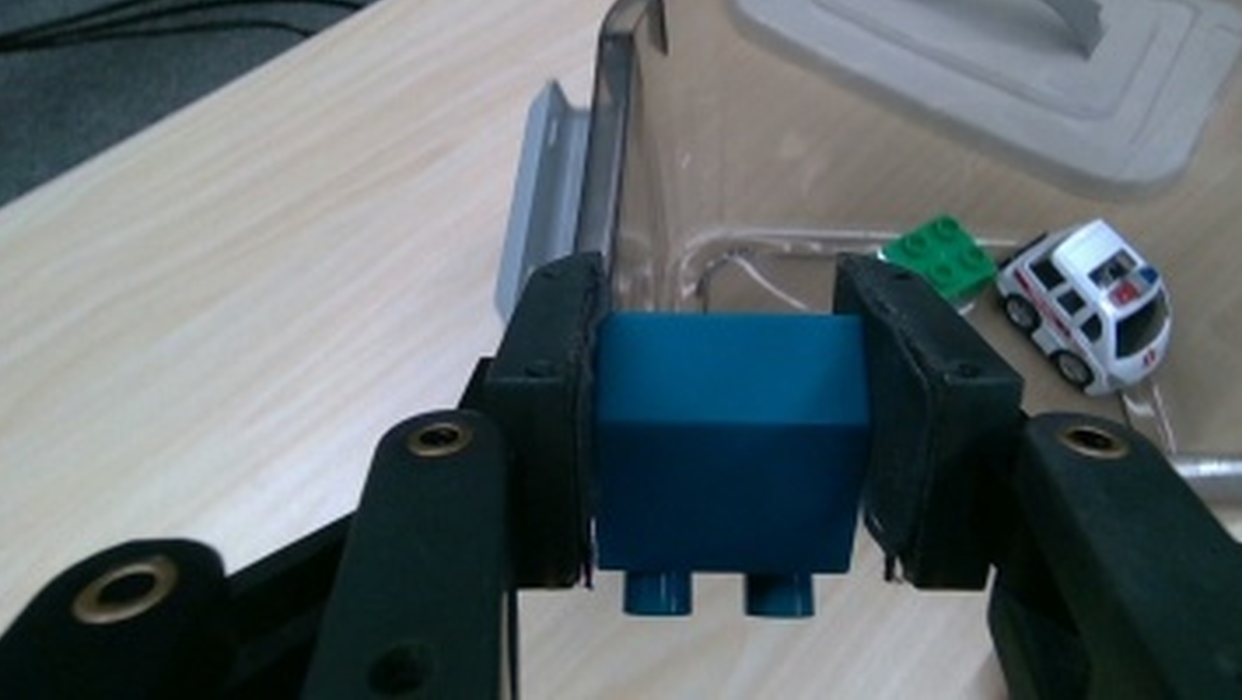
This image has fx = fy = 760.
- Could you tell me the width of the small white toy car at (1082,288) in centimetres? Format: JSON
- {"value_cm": 6.5}
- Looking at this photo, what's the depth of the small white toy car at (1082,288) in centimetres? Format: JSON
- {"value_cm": 27.7}
